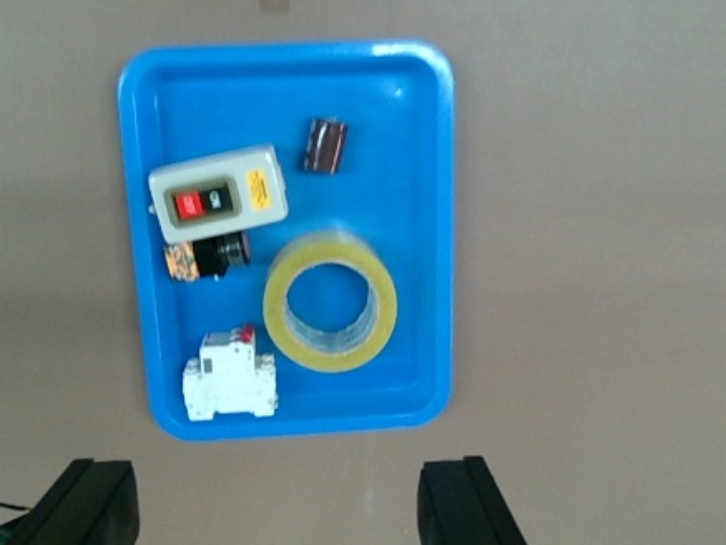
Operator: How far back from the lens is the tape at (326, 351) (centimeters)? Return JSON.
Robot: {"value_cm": 54.3}
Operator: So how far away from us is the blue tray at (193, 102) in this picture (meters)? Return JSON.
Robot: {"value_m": 0.528}
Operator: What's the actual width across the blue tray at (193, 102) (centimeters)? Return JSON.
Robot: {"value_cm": 26.2}
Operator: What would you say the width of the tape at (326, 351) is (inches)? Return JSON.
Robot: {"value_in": 4.2}
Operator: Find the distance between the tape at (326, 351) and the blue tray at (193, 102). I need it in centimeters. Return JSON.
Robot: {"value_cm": 23.4}
